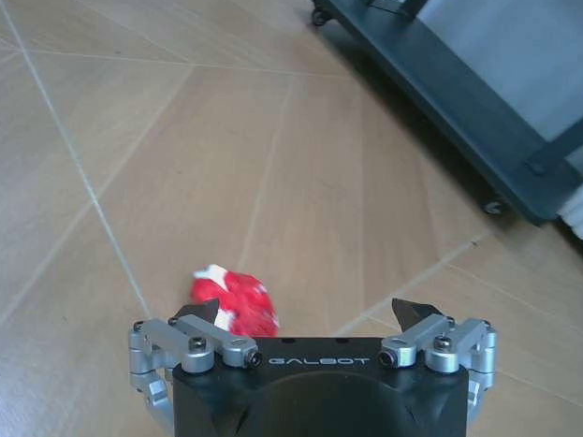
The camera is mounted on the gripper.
<question>The wrapper at [234, 296] vs the surface at [362, 223]: is the first one farther from the camera?</question>
<answer>Nope.</answer>
<question>camera to the surface at [534, 201] distance pls
Answer in cm.</question>
<answer>60.8 centimeters.</answer>
<question>Please tell me the depth of the surface at [540, 16] as seen from the camera. Answer in cm.</question>
<answer>88.8 centimeters.</answer>
